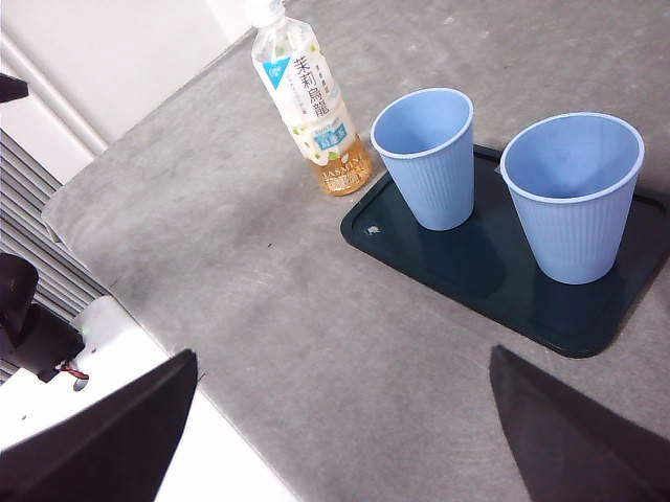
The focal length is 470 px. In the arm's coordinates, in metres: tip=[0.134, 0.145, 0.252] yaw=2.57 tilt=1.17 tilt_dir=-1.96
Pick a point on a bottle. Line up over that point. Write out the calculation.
Bottle: at (287, 56)
Spot straight below the gripper: below the picture
Offset right in the picture ≈ -0.068 m
Offset up in the picture ≈ 0.320 m
Picture right, in the arm's axes = (cos(yaw), sin(yaw)) = (cos(2.57), sin(2.57)) = (-0.841, 0.541)
Picture up, in the arm's axes = (-sin(yaw), cos(yaw)) = (-0.541, -0.841)
Move = offset right × picture right + offset up × picture up = -0.068 × (-0.841, 0.541) + 0.320 × (-0.541, -0.841) = (-0.116, -0.306) m
New position = tip + move = (0.134, 0.145) + (-0.116, -0.306) = (0.018, -0.161) m
Length of the move = √((-0.116)² + (-0.306)²) = 0.327 m
Lined up before the move (within 0.02 m)? 0.327 ≥ 0.02, so no
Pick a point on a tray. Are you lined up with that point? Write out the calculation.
Tray: at (479, 264)
Spot straight below the gripper: below the picture
Offset right in the picture ≈ 0.033 m
Offset up in the picture ≈ 0.207 m
Picture right, in the arm's axes = (cos(yaw), sin(yaw)) = (cos(2.57), sin(2.57)) = (-0.841, 0.541)
Picture up, in the arm's axes = (-sin(yaw), cos(yaw)) = (-0.541, -0.841)
Move = offset right × picture right + offset up × picture up = 0.033 × (-0.841, 0.541) + 0.207 × (-0.541, -0.841) = (-0.140, -0.156) m
New position = tip + move = (0.134, 0.145) + (-0.140, -0.156) = (-0.006, -0.011) m
Length of the move = √((-0.140)² + (-0.156)²) = 0.210 m
Lined up (within 0.02 m)? 0.210 ≥ 0.02, so no
